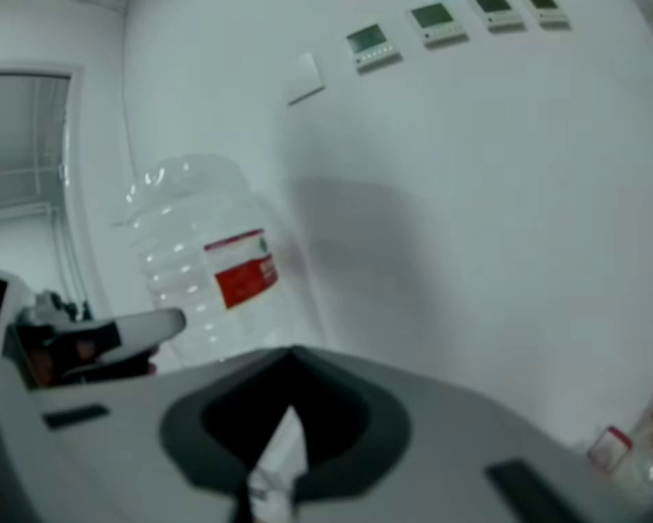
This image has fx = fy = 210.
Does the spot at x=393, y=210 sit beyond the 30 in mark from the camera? no
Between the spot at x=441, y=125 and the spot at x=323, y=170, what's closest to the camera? The nearer one is the spot at x=441, y=125.
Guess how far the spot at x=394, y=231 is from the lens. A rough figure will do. The camera is 14 in from the spot at x=394, y=231.
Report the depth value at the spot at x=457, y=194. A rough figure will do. The spot at x=457, y=194 sits about 12 in away.
